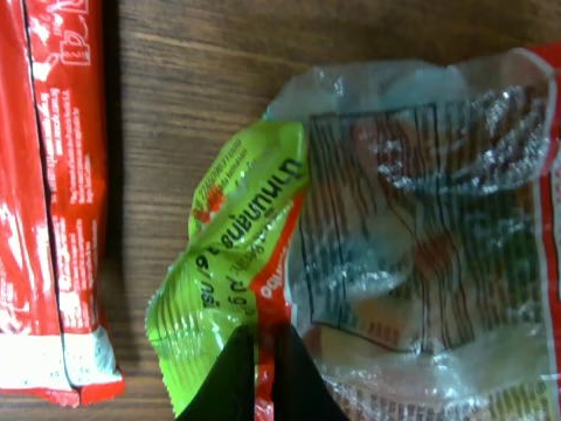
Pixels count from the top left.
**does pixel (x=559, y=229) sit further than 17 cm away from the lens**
no

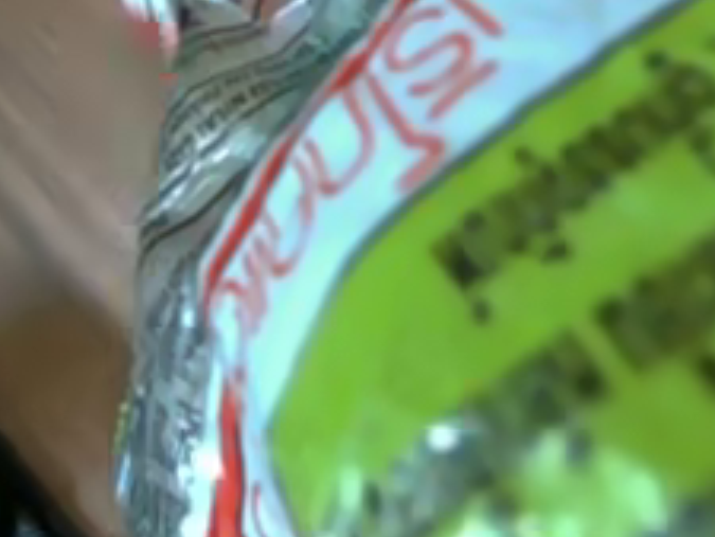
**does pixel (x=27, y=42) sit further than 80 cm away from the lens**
no

